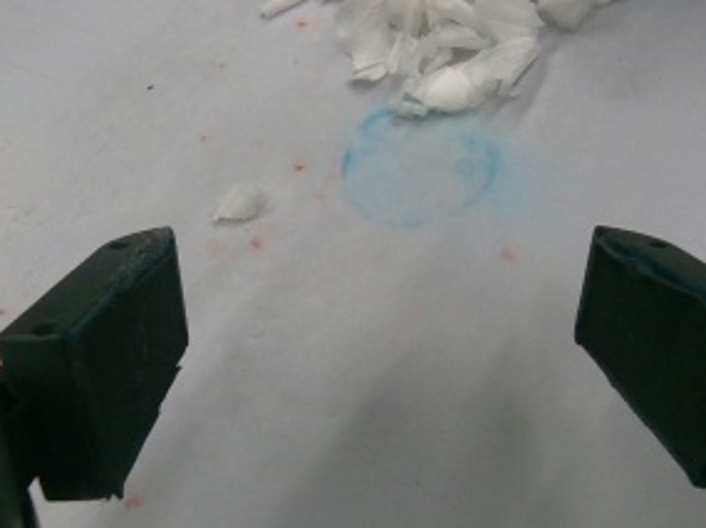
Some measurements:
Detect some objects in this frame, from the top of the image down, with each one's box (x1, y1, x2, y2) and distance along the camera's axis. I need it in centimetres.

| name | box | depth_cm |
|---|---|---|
| white paper scrap | [337, 0, 396, 82] | 18.7 |
| white paper scrap | [394, 37, 538, 117] | 16.6 |
| white paper scrap | [213, 183, 268, 223] | 16.6 |

